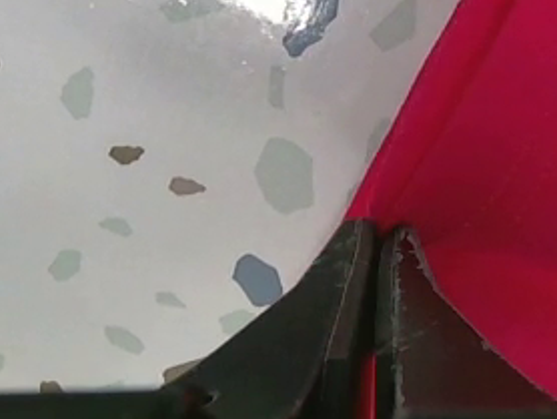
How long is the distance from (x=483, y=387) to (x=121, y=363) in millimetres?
170

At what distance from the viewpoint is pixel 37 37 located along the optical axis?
0.633 ft

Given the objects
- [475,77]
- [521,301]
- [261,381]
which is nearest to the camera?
[261,381]

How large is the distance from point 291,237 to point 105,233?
4.9 cm

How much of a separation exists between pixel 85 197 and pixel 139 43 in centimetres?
4.5

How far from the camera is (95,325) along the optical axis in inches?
9.00

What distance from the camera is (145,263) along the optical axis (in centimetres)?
21.5

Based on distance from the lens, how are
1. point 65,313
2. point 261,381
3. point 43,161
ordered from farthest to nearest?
point 65,313, point 43,161, point 261,381

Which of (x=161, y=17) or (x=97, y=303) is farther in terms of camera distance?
(x=97, y=303)

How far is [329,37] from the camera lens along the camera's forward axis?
0.573ft

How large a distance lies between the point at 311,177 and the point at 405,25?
4.5cm

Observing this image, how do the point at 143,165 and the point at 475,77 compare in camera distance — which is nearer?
the point at 475,77

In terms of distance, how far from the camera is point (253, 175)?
0.196 m

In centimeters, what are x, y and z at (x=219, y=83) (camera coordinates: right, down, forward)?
(-1.4, -3.0, 18.7)

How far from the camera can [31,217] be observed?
217 mm

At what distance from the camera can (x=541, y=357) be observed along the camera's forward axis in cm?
19.4

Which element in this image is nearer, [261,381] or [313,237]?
[261,381]

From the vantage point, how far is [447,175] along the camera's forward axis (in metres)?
0.178

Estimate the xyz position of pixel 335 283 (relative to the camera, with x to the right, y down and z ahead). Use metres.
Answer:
(0.008, 0.010, 0.111)

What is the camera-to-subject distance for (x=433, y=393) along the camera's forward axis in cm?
7.5

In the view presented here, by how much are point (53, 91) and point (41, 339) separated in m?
0.074

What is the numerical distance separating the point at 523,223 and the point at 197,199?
0.265 ft

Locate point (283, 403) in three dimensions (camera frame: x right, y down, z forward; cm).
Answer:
(0.1, 1.7, 7.3)
